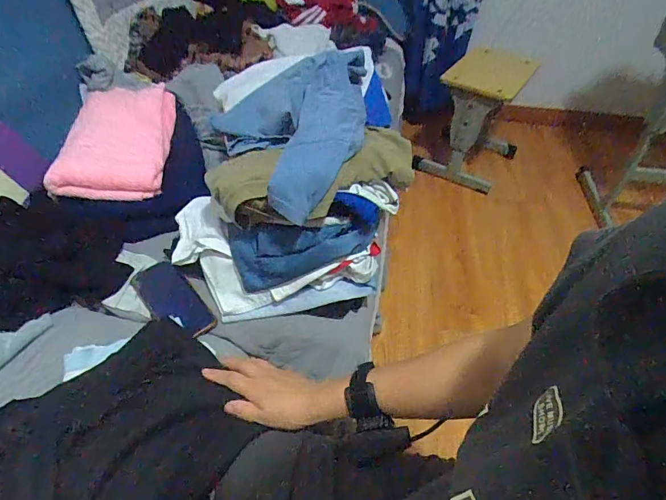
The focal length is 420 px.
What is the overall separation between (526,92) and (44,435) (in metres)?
1.675

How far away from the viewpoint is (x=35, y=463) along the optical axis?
0.449m

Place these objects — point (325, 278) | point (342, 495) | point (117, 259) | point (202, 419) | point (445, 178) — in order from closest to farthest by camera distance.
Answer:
1. point (342, 495)
2. point (202, 419)
3. point (325, 278)
4. point (117, 259)
5. point (445, 178)

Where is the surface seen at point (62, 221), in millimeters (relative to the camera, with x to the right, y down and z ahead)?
(-454, -47, 698)

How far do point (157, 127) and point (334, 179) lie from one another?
0.442 metres

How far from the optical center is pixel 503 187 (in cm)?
171.0

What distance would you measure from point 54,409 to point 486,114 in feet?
4.837

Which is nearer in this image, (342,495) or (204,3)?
(342,495)

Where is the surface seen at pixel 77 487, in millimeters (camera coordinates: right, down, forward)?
(-276, 257, 449)

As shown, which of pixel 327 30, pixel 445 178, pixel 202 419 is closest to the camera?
pixel 202 419

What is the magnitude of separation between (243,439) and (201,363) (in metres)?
0.127

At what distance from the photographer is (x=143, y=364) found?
1.803 ft

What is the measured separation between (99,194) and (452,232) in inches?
52.66

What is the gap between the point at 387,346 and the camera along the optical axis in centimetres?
114.9

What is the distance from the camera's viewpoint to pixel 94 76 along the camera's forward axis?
967 mm

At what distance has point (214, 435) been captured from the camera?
1.680ft

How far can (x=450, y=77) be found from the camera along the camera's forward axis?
1.402m

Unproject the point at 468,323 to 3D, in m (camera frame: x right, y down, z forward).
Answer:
(0.387, 0.209, 1.190)

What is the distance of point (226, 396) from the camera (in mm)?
552

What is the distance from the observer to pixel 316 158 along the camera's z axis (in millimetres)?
558

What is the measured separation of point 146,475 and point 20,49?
0.935m

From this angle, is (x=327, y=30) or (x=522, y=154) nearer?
(x=327, y=30)

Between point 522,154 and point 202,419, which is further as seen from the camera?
point 522,154
